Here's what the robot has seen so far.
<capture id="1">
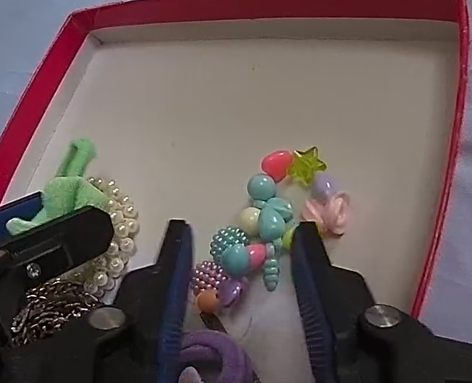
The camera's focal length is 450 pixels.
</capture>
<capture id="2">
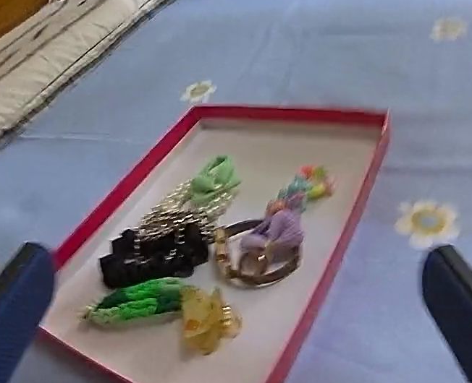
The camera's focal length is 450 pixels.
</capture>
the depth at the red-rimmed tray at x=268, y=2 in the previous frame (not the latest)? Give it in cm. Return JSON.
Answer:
{"estimate_cm": 16.5}
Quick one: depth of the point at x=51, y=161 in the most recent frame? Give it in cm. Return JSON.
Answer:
{"estimate_cm": 52.5}
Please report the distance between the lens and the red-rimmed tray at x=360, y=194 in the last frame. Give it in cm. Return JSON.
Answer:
{"estimate_cm": 31.4}
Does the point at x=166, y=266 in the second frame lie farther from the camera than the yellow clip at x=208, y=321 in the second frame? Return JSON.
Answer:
{"estimate": true}
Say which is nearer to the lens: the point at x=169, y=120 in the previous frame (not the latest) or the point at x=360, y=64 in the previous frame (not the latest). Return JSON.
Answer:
{"estimate": "point at x=360, y=64 in the previous frame (not the latest)"}
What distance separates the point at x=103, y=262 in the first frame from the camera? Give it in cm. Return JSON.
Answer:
{"estimate_cm": 17.1}
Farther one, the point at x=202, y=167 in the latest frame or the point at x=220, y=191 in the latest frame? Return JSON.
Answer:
{"estimate": "point at x=202, y=167 in the latest frame"}
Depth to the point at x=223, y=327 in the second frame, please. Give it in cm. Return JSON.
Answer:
{"estimate_cm": 27.5}
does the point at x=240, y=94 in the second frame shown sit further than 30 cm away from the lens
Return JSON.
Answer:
{"estimate": true}
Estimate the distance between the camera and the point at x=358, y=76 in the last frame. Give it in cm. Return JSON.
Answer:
{"estimate_cm": 46.3}
